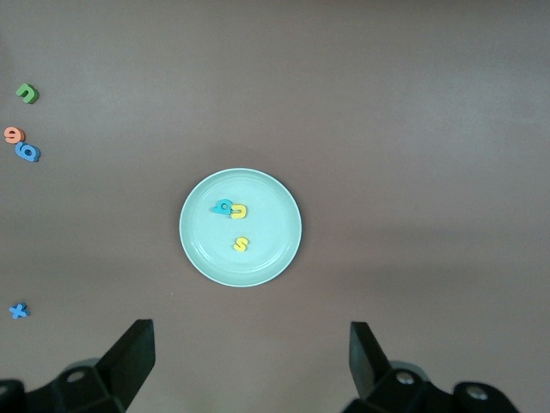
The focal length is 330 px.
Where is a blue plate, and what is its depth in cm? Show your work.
Position in the image: (270, 225)
Edges: (180, 228), (301, 228)
Span in pixels = 301 - 180 = 121 px
Physical span: about 19.8 cm
Depth = focal length * physical span / span in pixels = 330 * 19.8 / 121 = 54.0 cm
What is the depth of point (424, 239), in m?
0.576
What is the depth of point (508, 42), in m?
0.522
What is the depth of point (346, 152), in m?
0.548
